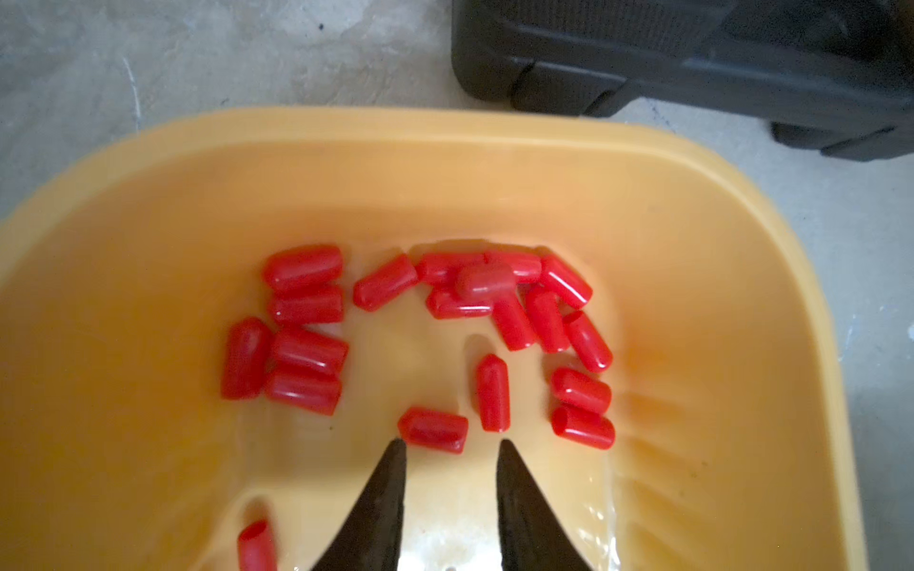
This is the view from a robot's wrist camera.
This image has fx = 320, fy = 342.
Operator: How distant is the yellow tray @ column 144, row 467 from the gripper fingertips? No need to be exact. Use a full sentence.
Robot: The straight-line distance between the gripper tips and the yellow tray @ column 144, row 467 is 79 mm.
